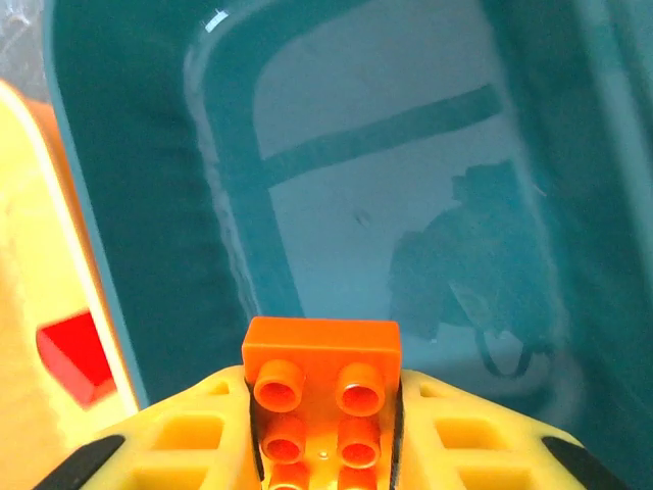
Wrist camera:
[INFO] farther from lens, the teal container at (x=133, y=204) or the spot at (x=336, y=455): the teal container at (x=133, y=204)
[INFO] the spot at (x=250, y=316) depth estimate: 0.19m
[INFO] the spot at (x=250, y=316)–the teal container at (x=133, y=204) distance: 0.07m
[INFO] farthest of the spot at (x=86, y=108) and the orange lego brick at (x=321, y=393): the spot at (x=86, y=108)
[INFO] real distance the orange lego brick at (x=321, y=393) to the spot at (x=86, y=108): 0.14m
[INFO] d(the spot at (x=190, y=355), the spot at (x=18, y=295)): 0.17m
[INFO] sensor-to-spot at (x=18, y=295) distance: 0.26m
